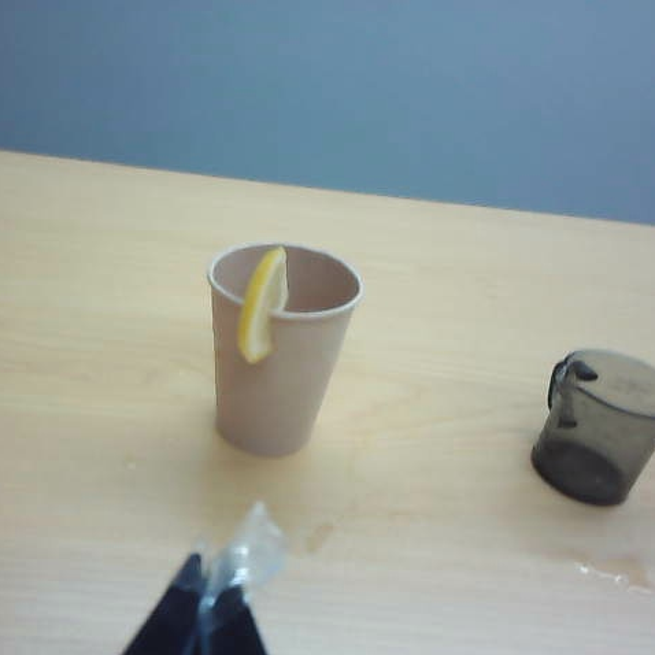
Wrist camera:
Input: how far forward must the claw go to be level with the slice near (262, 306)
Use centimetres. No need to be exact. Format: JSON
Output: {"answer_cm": 16}
